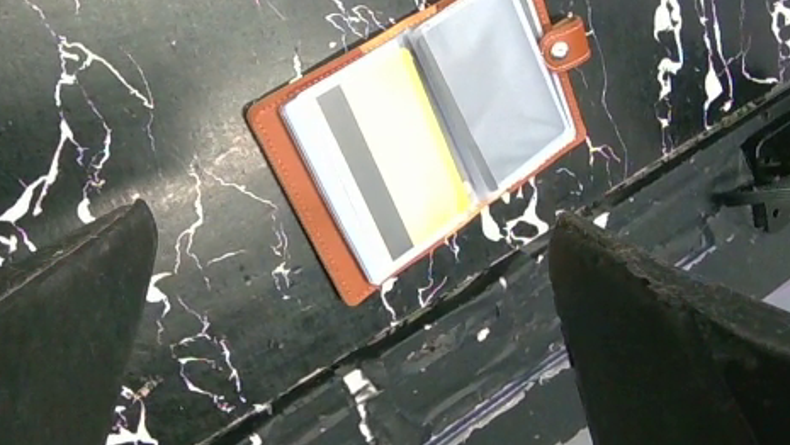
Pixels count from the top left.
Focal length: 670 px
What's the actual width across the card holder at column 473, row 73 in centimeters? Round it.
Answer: ~10 centimetres
